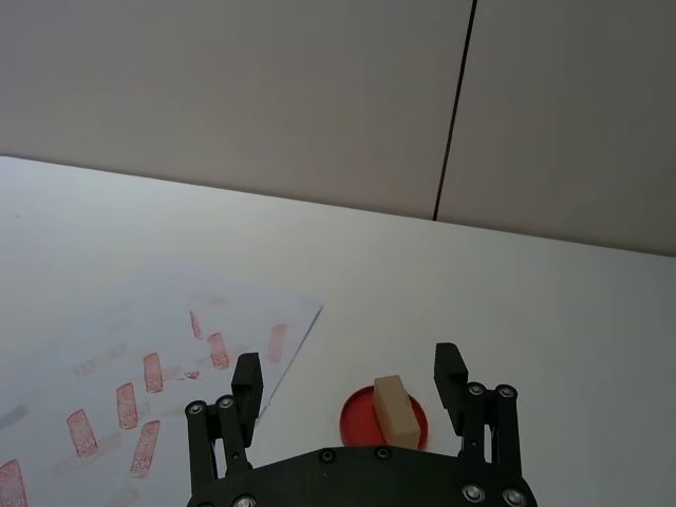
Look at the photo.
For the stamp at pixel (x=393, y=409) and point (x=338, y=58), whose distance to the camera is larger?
Point (x=338, y=58) is the more distant one.
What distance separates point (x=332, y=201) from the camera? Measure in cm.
Somewhere near 55.1 cm.
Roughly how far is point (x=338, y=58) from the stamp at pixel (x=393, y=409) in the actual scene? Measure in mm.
They're about 356 mm apart.
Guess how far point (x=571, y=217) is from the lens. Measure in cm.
It's 47.6 cm away.
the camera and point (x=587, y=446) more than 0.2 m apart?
yes
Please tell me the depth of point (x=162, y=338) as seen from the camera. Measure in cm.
Close to 36.8 cm.
